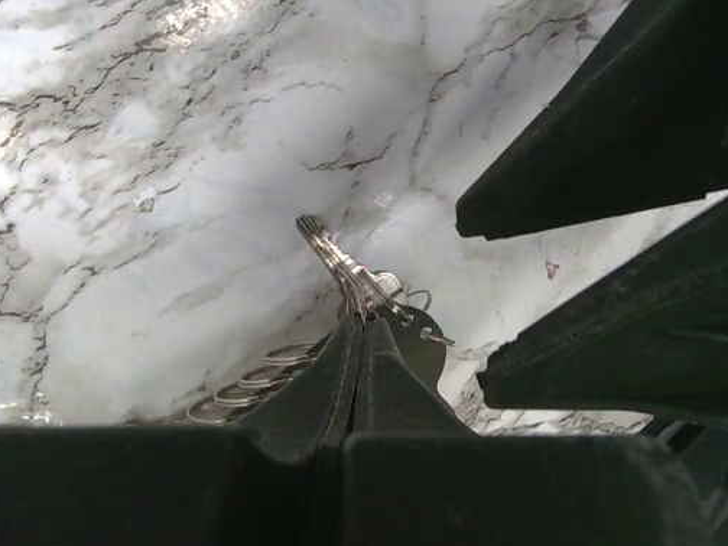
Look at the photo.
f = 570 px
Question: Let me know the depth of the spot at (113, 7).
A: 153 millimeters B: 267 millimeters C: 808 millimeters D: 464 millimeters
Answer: A

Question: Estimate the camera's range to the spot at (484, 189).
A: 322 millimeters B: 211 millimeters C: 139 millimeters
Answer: C

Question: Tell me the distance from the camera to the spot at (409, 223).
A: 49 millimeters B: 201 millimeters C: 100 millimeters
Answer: B

